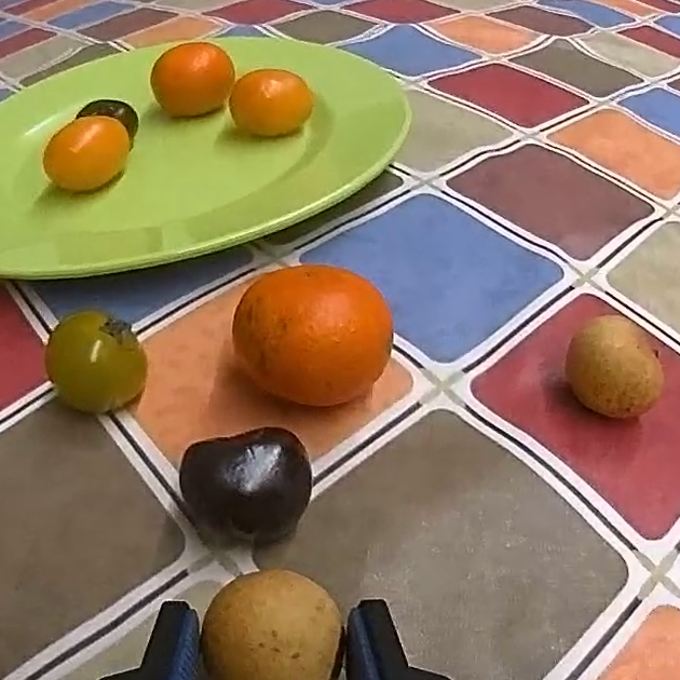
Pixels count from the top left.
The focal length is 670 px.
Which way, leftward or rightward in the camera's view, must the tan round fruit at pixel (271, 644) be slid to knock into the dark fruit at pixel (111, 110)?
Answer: Leftward.
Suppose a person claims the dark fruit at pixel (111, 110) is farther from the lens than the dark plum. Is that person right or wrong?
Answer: Right.
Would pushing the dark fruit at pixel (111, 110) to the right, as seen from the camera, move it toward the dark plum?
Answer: Yes.
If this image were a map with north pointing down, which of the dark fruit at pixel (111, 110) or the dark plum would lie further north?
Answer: The dark plum.
